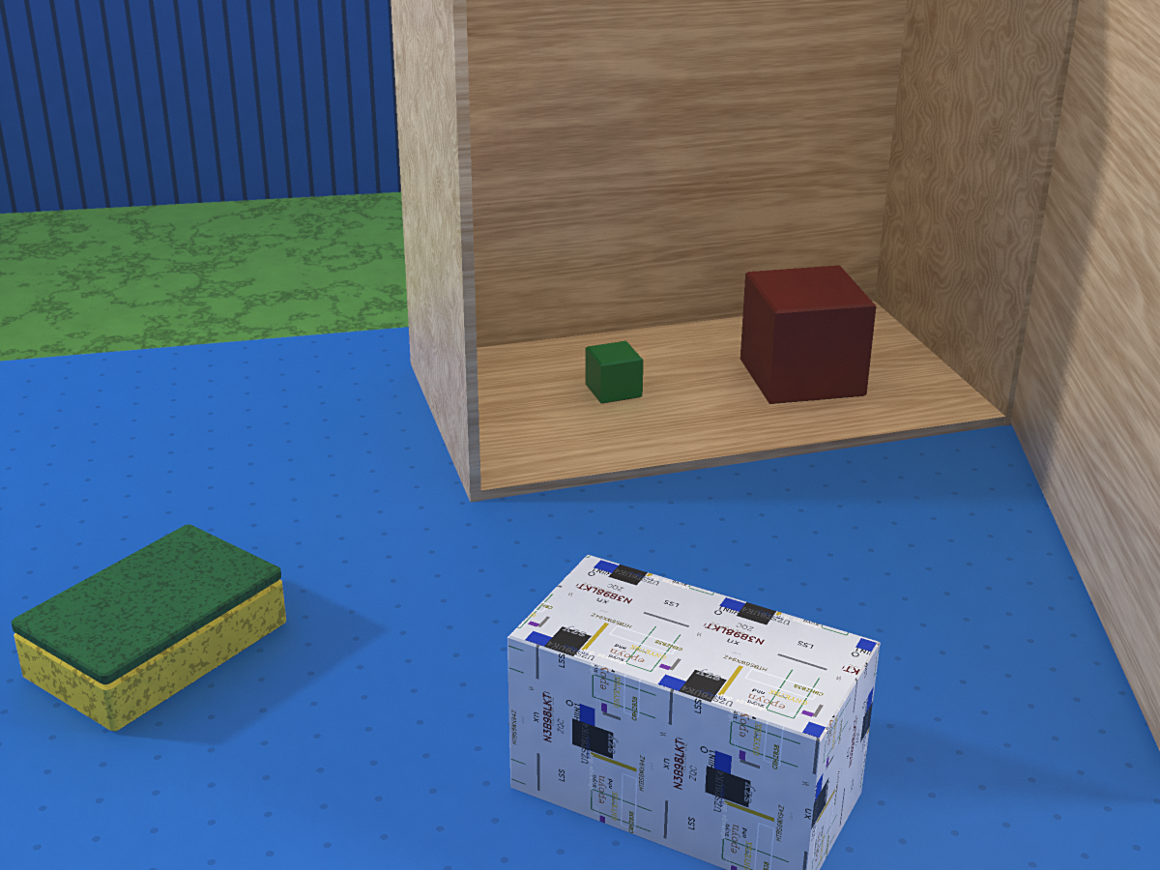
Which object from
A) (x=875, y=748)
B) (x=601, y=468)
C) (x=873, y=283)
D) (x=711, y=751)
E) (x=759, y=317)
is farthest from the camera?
(x=873, y=283)

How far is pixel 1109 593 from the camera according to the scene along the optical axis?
0.69 meters

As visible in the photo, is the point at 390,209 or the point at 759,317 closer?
the point at 759,317

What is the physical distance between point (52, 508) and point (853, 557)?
0.42m

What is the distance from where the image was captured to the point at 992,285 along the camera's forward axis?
873mm

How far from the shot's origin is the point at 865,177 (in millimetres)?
977

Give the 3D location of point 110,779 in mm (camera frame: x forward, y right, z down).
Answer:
(612, -191, 140)

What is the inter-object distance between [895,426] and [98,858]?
49.6 centimetres

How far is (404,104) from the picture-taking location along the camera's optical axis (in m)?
0.84

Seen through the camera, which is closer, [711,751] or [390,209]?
[711,751]

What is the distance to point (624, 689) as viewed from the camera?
554mm

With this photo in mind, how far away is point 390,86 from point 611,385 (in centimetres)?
280.4

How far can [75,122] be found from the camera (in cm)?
344.9

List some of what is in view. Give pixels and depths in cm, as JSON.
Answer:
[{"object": "box", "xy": [690, 717], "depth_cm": 54.4}, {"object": "block", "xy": [614, 371], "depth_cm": 88.0}]

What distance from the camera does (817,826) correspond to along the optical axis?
548 mm

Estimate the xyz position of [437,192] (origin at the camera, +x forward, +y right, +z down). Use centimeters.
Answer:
(77.7, -7.4, -12.5)

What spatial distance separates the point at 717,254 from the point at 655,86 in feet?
0.40

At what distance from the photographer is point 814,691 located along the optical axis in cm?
54.3
